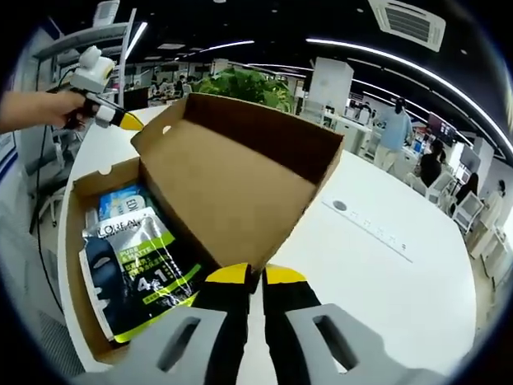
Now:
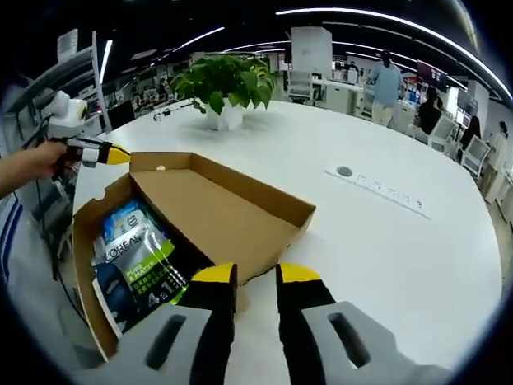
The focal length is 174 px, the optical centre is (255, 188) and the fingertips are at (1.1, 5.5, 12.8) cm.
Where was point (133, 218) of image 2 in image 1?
[134, 201]
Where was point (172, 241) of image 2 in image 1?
[173, 232]
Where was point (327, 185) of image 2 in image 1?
[322, 215]
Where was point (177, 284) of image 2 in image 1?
[172, 274]
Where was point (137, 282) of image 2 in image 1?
[129, 264]
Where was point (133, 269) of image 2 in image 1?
[127, 250]
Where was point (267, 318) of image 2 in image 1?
[253, 320]
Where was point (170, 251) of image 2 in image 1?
[169, 241]
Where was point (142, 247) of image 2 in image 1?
[140, 232]
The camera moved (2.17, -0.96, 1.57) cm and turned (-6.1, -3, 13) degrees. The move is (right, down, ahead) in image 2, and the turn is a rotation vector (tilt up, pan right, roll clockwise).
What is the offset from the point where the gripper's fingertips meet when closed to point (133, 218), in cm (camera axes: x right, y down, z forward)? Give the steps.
Same point in image 1: (134, 201)
Lens distortion: too large to triangulate
Depth by eye ≈ 24.6 cm
Right of the camera ≈ -21.2 cm
Down from the camera ≈ 5.2 cm
From the fingertips = (right, down, depth) - fingertips = (-21.2, 5.2, 24.6) - (1.1, 5.5, 12.8) = (-22.3, -0.3, 11.8) cm
Between the fingers? no
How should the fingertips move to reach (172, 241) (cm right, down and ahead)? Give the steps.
Same point in image 1: (173, 232)
Lens distortion: too large to triangulate
Depth by eye ≈ 18.5 cm
Right of the camera ≈ -9.9 cm
Down from the camera ≈ 6.4 cm
From the fingertips = (right, down, depth) - fingertips = (-9.9, 6.4, 18.5) - (1.1, 5.5, 12.8) = (-11.0, 0.9, 5.7) cm
Between the fingers? no
